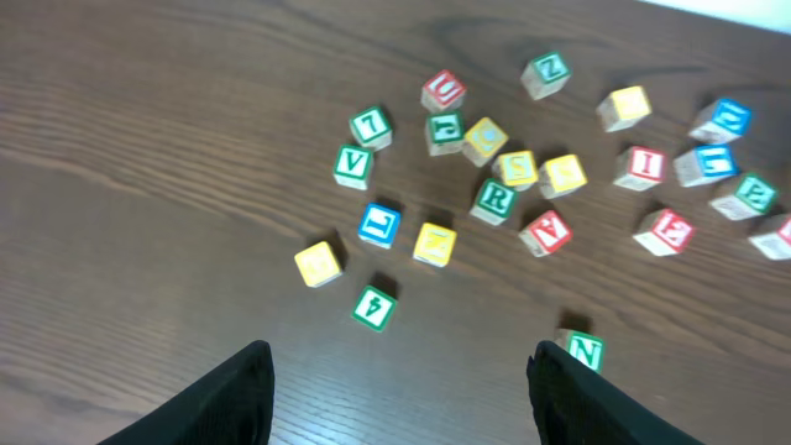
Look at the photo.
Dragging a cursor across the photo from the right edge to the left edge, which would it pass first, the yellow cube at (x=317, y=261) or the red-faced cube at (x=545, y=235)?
the red-faced cube
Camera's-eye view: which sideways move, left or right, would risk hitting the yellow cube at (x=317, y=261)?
left
